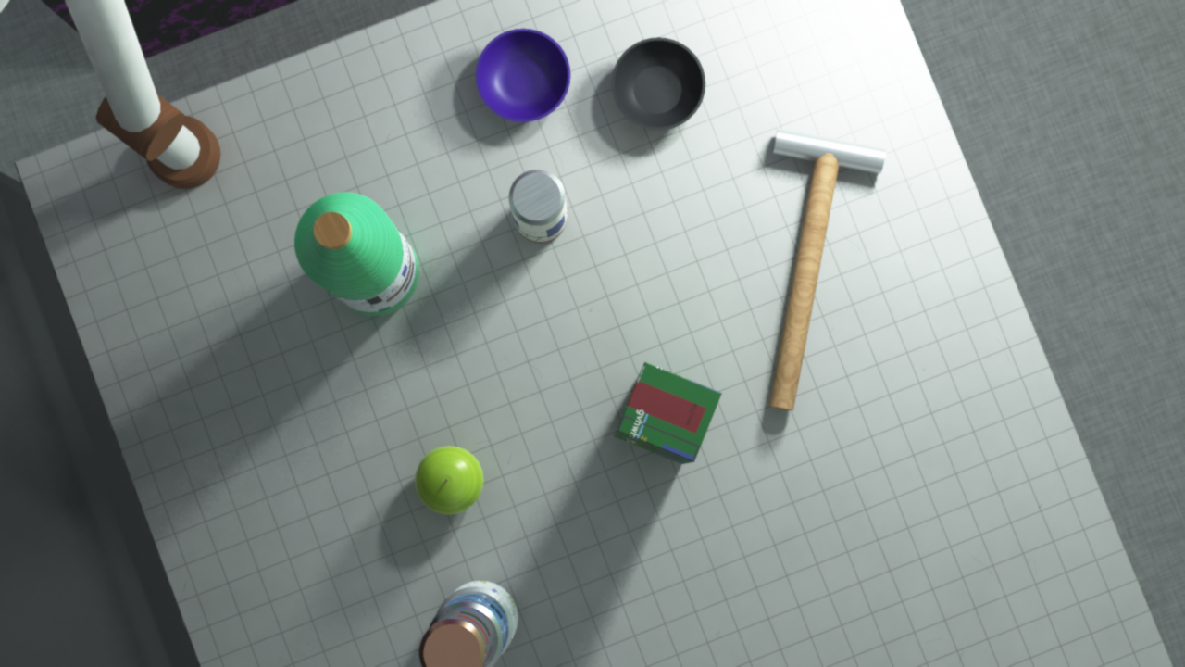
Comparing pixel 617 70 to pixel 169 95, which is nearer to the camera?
pixel 617 70

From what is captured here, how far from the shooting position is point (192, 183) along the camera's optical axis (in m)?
1.809

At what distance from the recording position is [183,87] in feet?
8.966

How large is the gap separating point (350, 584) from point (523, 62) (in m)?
0.551

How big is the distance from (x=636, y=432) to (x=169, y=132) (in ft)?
1.650

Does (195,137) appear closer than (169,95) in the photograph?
Yes

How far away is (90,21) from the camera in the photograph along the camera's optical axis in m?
1.378

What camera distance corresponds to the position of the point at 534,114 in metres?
1.823

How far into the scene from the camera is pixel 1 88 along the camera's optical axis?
2733 mm

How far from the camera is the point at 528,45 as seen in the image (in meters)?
1.834

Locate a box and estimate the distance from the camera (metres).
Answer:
[667, 414], 1.601 metres

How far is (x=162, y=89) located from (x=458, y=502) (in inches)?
48.29

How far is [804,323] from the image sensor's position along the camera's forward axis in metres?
1.800

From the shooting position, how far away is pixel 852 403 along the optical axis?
71.52 inches

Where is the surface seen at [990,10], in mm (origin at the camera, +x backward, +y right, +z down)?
(-2744, 601, -487)

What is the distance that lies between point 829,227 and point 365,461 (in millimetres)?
522

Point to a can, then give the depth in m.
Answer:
(538, 206), 1.697 m

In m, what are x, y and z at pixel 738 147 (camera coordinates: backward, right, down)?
(-1.837, 0.148, -0.188)
